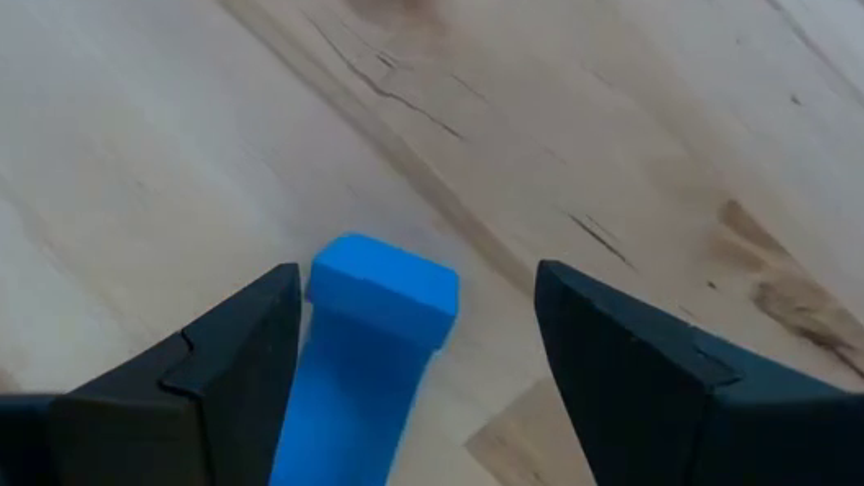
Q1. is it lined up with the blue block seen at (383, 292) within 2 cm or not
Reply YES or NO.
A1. YES.

